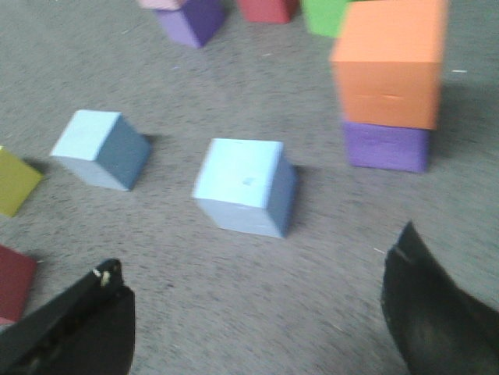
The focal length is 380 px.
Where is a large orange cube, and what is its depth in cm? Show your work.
Location: (387, 55)
Endpoints: (331, 55), (440, 65)
Size in pixels = sqrt((440 - 331)**2 + (65 - 55)**2) = 109 px
Physical size ~ 6.5 cm
Depth = focal length * physical size / size in pixels = 380 * 6.5 / 109 = 22.7 cm
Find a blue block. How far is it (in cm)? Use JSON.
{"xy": [99, 148], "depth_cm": 37.2}
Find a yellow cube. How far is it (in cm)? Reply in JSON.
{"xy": [19, 179], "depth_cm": 44.3}
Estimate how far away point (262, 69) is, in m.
0.452
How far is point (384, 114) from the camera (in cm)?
27.4
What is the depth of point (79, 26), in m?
0.645
